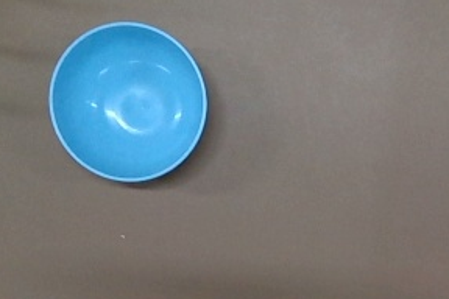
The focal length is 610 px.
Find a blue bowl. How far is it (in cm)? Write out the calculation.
Pixel: (127, 87)
Endpoints: (128, 22), (128, 181)
Apparent span = 181 - 22 = 159 px
Real span: about 13.6 cm
Distance from the camera = focal length * real span / apparent span = 610 * 13.6 / 159 = 52.2 cm
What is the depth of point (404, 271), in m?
0.59
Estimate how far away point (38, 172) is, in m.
0.57
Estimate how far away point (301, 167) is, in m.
0.57
